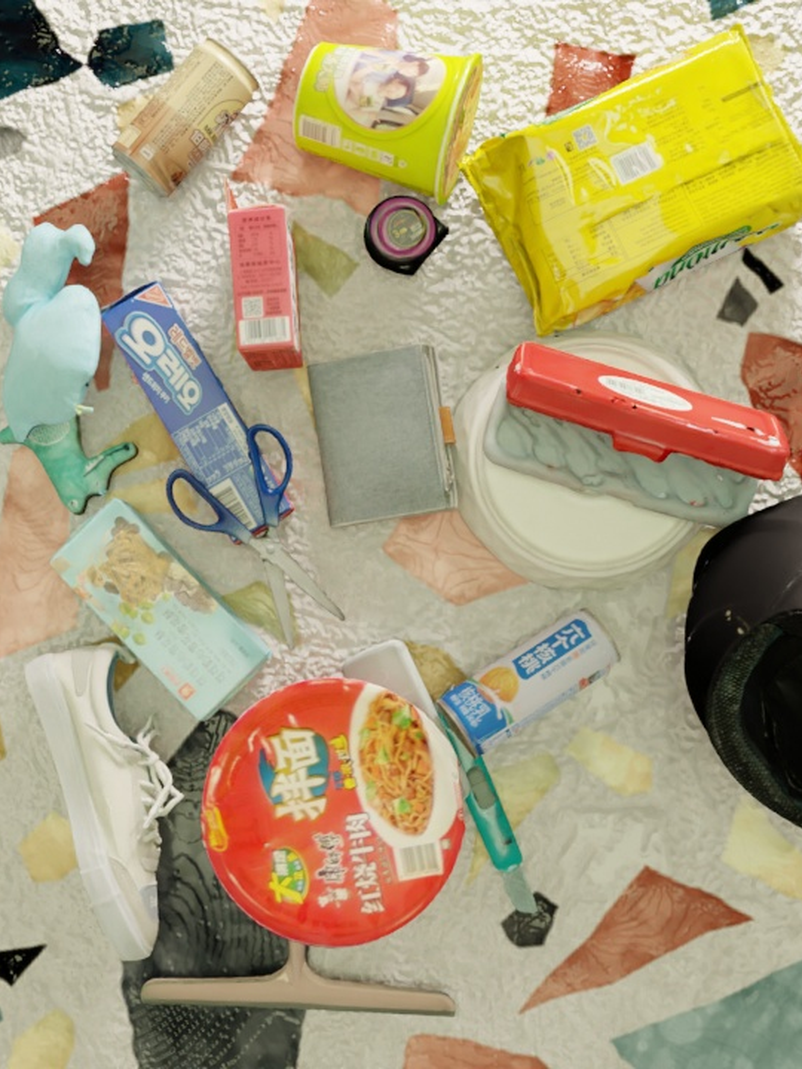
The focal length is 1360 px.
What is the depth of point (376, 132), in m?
0.967
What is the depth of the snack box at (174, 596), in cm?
105.7
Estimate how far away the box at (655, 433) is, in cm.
98.4
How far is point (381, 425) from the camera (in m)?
1.034
